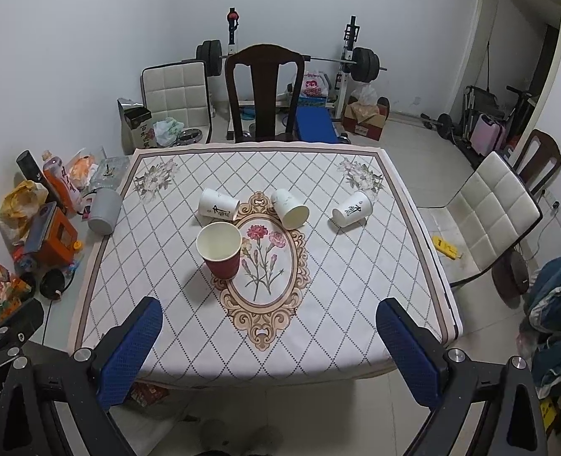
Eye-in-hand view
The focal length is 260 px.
Input: i need the depth for the spot at pixel (x=285, y=69)
Output: 7.0 feet.
Input: The spot at pixel (x=358, y=240) to the spot at pixel (x=459, y=173), how far?
Output: 7.5 feet.
Input: Ranking the spot at pixel (x=400, y=159) and the spot at pixel (x=160, y=247) by distance from the camera, which comes out farther?
Output: The spot at pixel (x=400, y=159).
Input: Less than 10 feet from the camera: is that where the spot at pixel (x=459, y=173) is? Answer yes or no.
Output: Yes.
Input: distance from camera to the spot at pixel (x=177, y=44)?
Output: 5.6 feet.
Input: Depth reading at the spot at pixel (x=131, y=263)?
Output: 1.8 feet.
Input: Roughly how far is the spot at pixel (x=177, y=44) from the spot at pixel (x=285, y=69) in the actual scene?
Output: 3.4 feet.
Input: Any idea how far the spot at pixel (x=160, y=247) is from the spot at pixel (x=131, y=263)?
Output: 0.3 feet.
